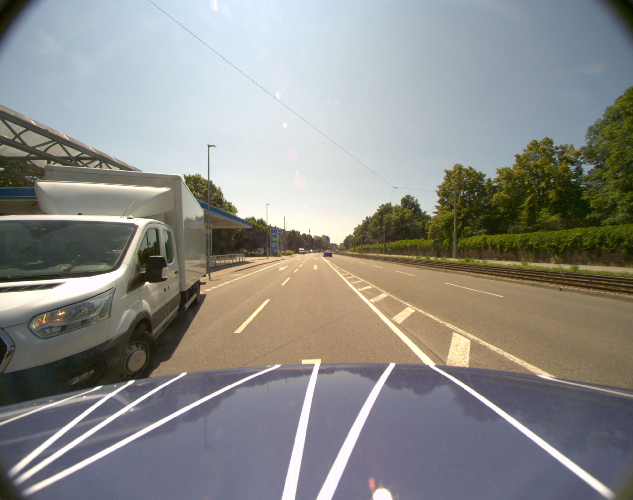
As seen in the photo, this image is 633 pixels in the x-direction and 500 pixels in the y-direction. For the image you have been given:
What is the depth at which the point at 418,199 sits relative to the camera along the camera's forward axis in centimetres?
6655

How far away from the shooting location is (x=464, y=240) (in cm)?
3077

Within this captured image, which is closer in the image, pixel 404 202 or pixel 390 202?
pixel 404 202

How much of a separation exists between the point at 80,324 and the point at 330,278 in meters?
11.1

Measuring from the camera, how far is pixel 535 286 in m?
9.00

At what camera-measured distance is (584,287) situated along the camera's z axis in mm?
8636

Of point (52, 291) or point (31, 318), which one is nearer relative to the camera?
point (31, 318)

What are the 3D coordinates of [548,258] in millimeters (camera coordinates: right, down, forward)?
(20883, 590, 20123)

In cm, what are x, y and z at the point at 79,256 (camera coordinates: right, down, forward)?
(-368, 7, 344)

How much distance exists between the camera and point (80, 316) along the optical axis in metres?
1.99

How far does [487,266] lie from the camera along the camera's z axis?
20.0 metres

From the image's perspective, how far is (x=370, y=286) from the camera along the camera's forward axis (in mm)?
9789

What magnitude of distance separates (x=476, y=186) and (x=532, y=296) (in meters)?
35.2

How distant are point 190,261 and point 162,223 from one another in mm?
1702

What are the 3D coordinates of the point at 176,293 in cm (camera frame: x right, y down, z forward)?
(-297, 86, 469)

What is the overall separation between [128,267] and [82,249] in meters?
2.36

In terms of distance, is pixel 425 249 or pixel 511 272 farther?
pixel 425 249

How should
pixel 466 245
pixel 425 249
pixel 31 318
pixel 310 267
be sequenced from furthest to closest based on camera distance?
pixel 425 249
pixel 466 245
pixel 310 267
pixel 31 318

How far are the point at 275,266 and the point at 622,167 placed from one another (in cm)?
3033

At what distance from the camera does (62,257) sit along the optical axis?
3292 millimetres

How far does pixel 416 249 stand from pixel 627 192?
29.1 meters

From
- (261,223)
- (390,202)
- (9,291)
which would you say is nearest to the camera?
(9,291)

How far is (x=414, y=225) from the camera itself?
202 feet
